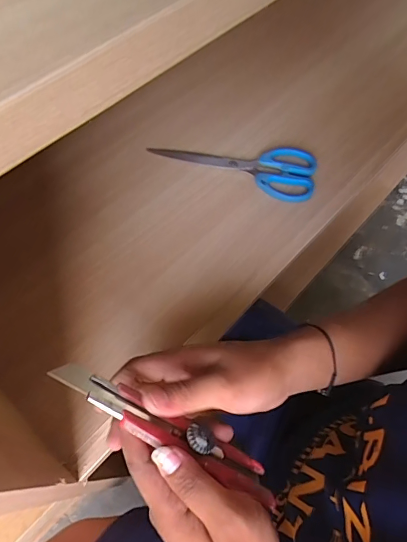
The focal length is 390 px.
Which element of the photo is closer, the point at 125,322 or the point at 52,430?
the point at 52,430

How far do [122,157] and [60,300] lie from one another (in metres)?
0.192

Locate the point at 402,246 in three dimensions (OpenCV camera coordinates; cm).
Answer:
(52.5, -6.4, 103.3)

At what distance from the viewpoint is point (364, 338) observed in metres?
0.330

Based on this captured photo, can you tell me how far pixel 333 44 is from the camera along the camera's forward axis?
0.646 metres

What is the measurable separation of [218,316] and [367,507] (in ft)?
0.671

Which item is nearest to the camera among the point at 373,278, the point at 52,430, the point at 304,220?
the point at 52,430

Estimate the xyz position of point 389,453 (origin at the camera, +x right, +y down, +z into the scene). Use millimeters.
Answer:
(126, 124, 266)

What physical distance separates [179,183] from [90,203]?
106mm

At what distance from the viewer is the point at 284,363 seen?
292 mm

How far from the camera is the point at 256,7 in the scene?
0.739ft

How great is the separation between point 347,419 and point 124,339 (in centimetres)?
24.4

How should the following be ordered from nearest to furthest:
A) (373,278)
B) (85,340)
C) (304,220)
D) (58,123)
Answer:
(58,123)
(85,340)
(304,220)
(373,278)

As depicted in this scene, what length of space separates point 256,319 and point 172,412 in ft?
1.354

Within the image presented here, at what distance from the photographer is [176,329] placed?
1.300ft

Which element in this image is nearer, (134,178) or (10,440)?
(10,440)

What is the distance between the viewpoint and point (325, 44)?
645 mm

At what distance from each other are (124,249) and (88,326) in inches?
3.62

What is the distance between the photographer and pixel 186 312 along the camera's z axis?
15.90 inches

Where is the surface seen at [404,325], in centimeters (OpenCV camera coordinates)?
(17.6, 4.8, 34.3)

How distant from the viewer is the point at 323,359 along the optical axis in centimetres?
30.8

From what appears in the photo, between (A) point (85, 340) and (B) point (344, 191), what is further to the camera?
(B) point (344, 191)

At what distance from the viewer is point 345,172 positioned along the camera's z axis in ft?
1.634
